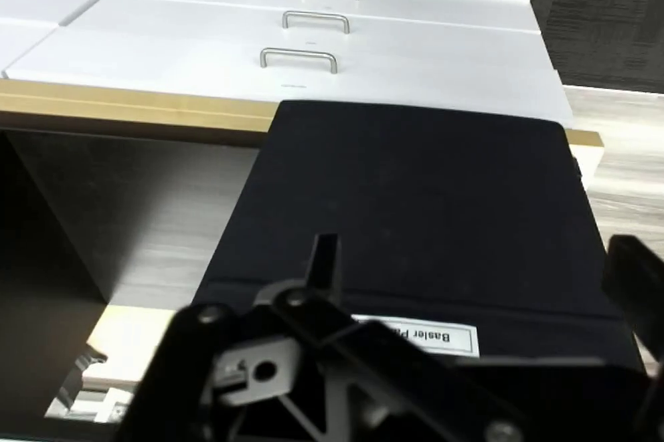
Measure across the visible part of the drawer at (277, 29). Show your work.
True size ≈ 77.3 cm
Edge pixels: (84, 13), (546, 52)
Size in pixels = √((546 − 84)² + (52 − 13)²) = 464 px
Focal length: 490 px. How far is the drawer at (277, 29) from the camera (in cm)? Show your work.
Distance = focal length × true size / size in pixels = 490 × 77.3 / 464 = 81.6 cm
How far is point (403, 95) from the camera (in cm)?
68.0
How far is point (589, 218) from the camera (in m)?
0.446
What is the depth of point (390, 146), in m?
0.503
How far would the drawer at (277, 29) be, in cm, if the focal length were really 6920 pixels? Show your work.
Distance = focal length × true size / size in pixels = 6920 × 77.3 / 464 = 1152.8 cm
